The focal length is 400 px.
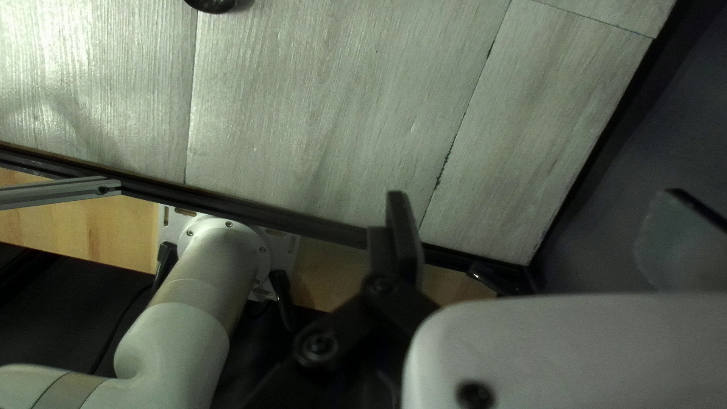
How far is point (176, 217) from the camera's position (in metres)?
0.537

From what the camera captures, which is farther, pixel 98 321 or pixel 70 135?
pixel 98 321

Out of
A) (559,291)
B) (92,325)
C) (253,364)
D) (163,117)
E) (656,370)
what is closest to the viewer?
(656,370)

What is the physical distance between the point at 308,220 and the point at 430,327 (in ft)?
1.483

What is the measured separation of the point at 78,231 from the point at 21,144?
129mm

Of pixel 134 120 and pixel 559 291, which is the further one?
pixel 559 291

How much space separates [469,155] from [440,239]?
0.123 m

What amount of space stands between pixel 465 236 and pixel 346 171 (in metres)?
0.181

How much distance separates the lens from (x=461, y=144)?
1.584ft

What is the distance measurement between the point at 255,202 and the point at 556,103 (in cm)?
37.9

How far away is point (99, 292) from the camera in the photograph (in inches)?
34.17

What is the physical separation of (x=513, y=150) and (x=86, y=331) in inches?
33.23

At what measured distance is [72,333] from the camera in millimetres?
791

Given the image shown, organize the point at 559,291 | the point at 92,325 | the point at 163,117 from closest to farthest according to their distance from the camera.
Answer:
the point at 163,117 → the point at 559,291 → the point at 92,325

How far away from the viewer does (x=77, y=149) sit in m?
0.498

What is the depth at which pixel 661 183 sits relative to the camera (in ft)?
1.559

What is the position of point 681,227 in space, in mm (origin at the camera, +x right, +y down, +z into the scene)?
(103, 8, 131)

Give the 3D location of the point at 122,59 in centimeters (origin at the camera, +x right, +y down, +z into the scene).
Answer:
(-25.7, -15.6, 44.6)

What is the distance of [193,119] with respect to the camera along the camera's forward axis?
476 millimetres

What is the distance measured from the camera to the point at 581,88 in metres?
0.450

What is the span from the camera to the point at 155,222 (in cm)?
54.5

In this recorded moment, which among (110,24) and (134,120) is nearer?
(110,24)

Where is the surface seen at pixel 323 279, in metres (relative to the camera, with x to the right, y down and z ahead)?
(-0.049, 0.111, 0.583)
